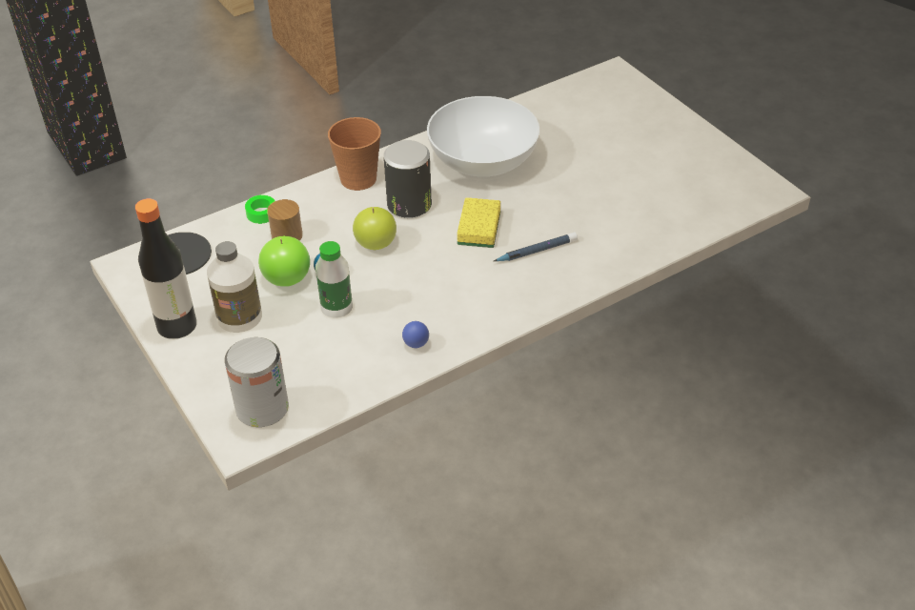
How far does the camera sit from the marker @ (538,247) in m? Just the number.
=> 1.87
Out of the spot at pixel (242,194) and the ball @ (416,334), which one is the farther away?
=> spot at pixel (242,194)
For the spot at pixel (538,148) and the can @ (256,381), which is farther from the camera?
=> spot at pixel (538,148)
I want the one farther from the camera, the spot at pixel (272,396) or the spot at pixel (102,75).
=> spot at pixel (102,75)
